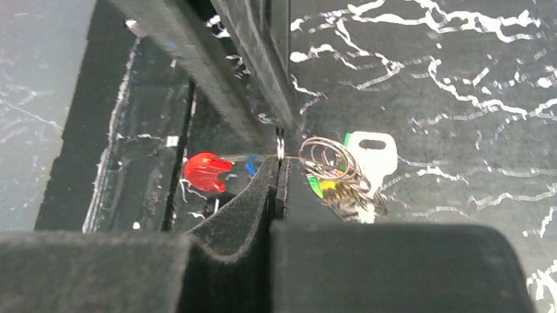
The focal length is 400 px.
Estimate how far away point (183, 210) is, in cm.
31.9
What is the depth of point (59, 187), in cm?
34.8
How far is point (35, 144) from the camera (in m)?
0.370
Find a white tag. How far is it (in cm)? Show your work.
Location: (370, 144)
Edge pixels: (364, 131), (387, 175)
Size in pixels = sqrt((387 - 364)^2 + (175 - 131)^2) = 50 px
Actual size ≈ 3.8 cm
Distance from the camera = focal length * actual size / size in pixels = 400 * 3.8 / 50 = 30.4 cm
